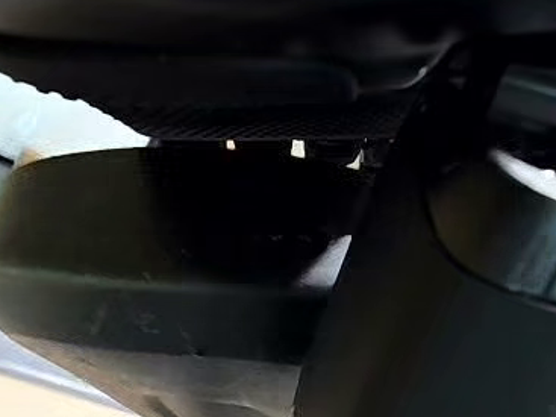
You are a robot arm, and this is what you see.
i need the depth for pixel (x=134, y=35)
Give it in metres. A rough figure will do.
Approximately 0.05 m.

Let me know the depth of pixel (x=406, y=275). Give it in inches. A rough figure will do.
Its depth is about 2 in.

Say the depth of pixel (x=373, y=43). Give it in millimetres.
Around 50 mm.

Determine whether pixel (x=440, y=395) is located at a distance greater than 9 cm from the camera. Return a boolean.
false

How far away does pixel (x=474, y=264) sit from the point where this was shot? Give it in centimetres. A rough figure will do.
Pixel (x=474, y=264) sits about 5 cm away.

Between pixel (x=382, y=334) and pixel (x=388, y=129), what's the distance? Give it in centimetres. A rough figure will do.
Roughly 3 cm in a straight line.

